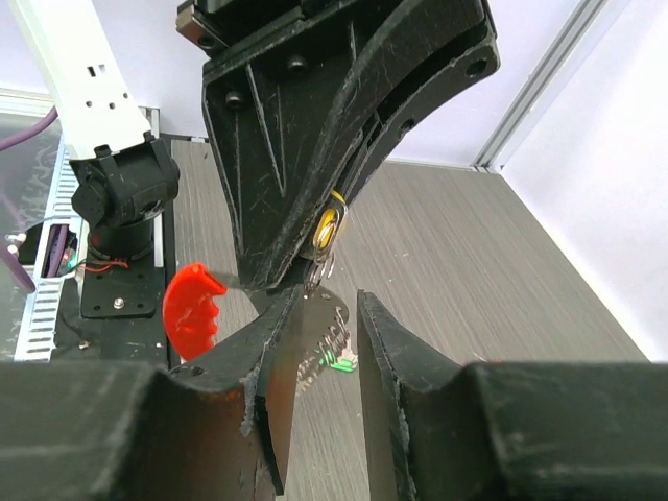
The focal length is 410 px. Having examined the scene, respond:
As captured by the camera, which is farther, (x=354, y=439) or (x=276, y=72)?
(x=354, y=439)

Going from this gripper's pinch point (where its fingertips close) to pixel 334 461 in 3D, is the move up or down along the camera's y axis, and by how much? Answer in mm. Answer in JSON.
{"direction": "down", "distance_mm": 186}

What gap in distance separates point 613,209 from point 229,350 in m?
0.82

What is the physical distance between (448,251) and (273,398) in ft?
2.04

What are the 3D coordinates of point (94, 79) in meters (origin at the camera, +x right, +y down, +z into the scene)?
(-0.205, -0.145, 0.344)

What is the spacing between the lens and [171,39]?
0.59m

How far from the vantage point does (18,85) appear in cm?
57.8

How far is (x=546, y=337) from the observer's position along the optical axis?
0.60 m

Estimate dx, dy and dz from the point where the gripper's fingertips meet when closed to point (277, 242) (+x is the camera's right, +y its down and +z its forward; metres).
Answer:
(-0.018, -0.021, -0.005)

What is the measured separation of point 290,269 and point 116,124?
0.978ft

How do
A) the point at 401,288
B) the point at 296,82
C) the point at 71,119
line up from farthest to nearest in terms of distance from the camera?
1. the point at 401,288
2. the point at 71,119
3. the point at 296,82

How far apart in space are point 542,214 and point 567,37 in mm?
337

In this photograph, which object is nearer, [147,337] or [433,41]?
[433,41]

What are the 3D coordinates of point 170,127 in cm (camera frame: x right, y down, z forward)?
(-28.2, -20.9, 69.5)

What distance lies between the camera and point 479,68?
0.15 metres

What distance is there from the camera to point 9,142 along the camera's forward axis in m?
0.34

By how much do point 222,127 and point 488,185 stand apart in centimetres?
80.9

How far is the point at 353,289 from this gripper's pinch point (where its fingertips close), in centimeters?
40.1

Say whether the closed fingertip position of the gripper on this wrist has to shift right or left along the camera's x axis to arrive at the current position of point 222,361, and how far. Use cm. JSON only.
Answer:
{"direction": "left", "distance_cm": 1.9}

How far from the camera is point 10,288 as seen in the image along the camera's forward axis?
1.324ft

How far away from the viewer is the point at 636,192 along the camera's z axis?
2.232 ft

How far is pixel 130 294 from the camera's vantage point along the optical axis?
434 mm

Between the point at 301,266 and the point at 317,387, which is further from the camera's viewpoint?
the point at 317,387

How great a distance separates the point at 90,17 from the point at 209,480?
0.40 meters

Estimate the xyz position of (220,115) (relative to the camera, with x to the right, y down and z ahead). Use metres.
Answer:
(-0.044, -0.051, 0.156)

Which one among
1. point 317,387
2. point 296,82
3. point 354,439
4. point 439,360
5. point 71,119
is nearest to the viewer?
point 439,360

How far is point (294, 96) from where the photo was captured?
0.15 meters
